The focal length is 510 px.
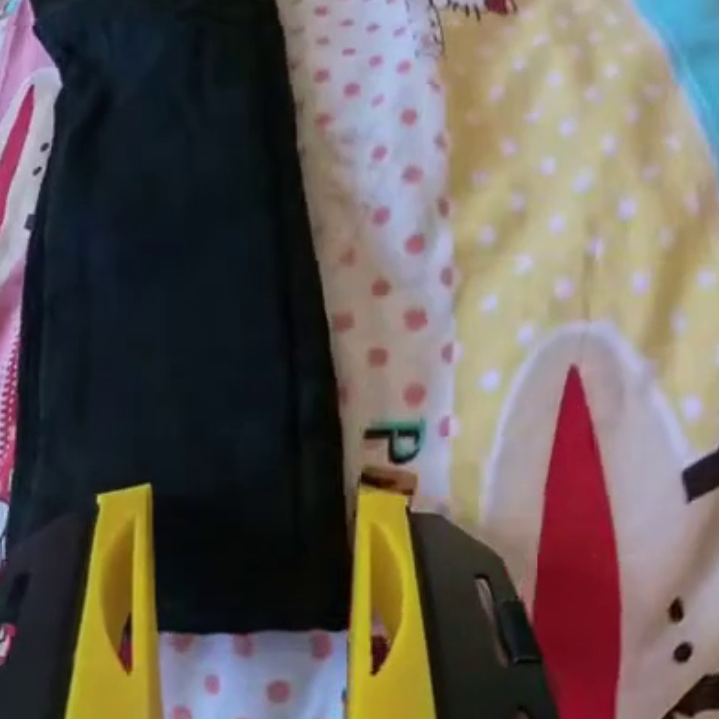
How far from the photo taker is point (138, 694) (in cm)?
5.7

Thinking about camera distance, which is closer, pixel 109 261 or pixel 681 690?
pixel 681 690

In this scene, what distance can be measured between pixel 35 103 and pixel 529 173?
27.4 cm

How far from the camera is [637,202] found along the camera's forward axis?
157 mm

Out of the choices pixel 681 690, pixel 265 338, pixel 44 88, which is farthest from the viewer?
pixel 44 88

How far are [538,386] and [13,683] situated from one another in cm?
14.6

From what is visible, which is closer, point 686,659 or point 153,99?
point 686,659

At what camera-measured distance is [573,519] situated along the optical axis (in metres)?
0.133

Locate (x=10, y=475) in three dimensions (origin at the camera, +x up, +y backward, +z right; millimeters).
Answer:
(-40, -169, -138)

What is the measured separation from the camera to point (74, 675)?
2.25 inches

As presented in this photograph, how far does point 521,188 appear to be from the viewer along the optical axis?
173 mm

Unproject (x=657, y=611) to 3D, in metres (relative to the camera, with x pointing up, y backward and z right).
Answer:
(-0.059, -0.116, 0.083)

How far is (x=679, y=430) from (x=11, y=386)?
24.6 centimetres

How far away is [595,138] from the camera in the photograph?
0.558 feet

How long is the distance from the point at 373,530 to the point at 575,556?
6.5cm

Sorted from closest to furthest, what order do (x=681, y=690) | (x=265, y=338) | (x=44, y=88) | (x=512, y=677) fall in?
(x=512, y=677)
(x=681, y=690)
(x=265, y=338)
(x=44, y=88)

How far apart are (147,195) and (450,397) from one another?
13.1cm

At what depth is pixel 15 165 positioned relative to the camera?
0.244 metres

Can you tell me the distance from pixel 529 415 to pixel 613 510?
0.035 metres

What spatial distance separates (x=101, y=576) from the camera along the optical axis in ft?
0.252

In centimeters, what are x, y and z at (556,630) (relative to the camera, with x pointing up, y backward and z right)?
(-6.8, -12.2, 5.7)

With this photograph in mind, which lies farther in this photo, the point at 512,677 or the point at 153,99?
the point at 153,99

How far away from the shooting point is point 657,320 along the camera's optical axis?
0.145m
